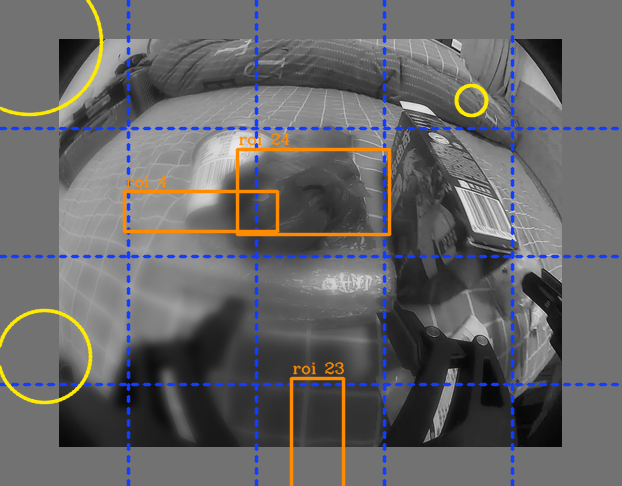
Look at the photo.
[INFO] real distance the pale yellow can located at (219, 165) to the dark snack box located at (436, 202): 12.6 centimetres
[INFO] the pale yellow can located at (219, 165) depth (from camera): 9.9 centimetres
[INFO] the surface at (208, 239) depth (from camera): 10.5 centimetres
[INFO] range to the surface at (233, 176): 8.0 centimetres
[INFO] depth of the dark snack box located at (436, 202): 8.8 centimetres
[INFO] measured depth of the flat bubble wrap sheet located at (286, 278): 9.5 centimetres
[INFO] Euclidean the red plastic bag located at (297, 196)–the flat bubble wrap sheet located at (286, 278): 4.0 centimetres
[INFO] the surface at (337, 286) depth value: 9.4 centimetres
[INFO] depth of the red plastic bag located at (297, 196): 8.7 centimetres
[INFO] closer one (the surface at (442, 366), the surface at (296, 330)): the surface at (442, 366)
